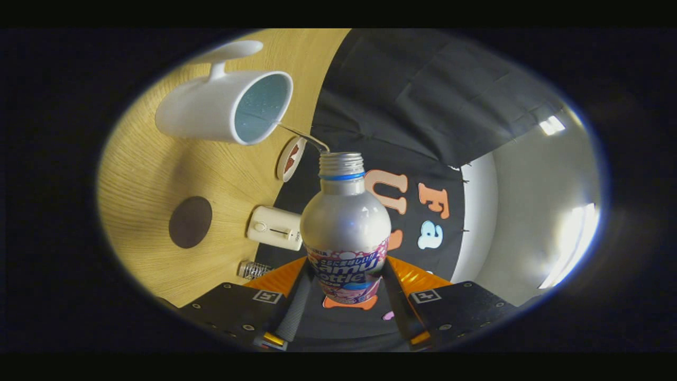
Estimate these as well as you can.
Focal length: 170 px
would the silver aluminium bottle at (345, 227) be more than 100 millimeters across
No.

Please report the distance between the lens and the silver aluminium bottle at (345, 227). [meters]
0.099

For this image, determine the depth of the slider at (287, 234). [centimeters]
48.4

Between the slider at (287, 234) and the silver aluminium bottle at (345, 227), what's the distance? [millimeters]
432

